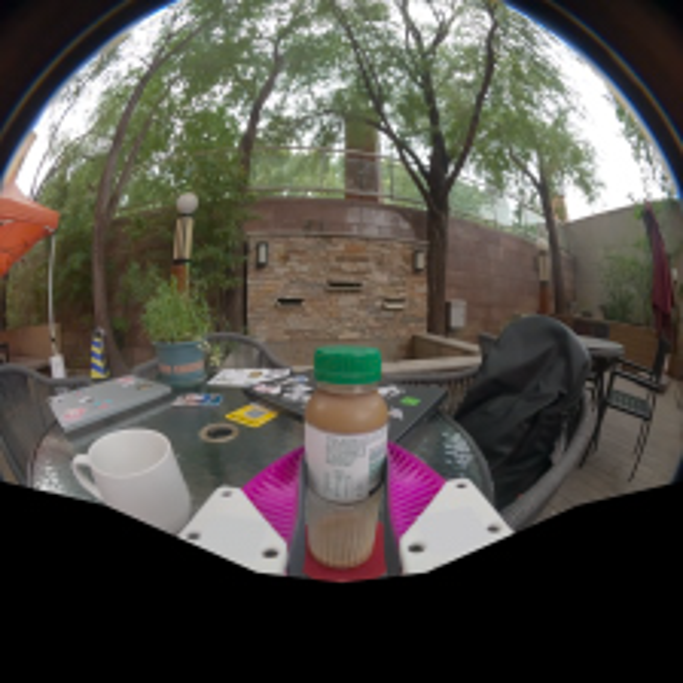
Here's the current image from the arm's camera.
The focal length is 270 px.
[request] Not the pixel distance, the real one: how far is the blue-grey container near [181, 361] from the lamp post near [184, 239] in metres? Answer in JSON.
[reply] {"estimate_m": 2.30}
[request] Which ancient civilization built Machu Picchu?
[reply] The Inca civilization built Machu Picchu.
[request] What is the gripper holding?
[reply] A bottle of brown drink with a green cap
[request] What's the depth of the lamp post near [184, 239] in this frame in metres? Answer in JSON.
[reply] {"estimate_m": 2.23}
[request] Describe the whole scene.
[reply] This is an outdoor patio with trees, a stone wall feature and dark chairs around a glass-topped table. Laptops, a mug, a potted plant and a roll of tape are on the table. A gripper is in the foreground, and there is an orange canopy off to the left.
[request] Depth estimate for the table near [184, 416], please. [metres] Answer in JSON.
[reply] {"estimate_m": 0.43}
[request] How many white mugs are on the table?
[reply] There is one white mug on the table.
